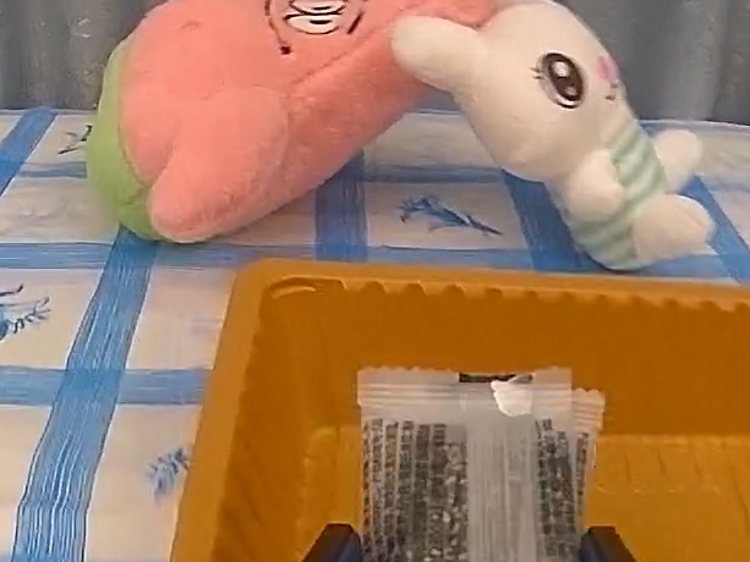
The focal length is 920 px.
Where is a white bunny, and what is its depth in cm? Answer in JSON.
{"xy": [573, 127], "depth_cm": 43.9}
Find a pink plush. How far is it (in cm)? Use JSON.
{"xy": [267, 103], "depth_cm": 42.6}
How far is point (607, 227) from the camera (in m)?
0.473
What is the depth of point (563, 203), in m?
0.465
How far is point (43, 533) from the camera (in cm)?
31.0
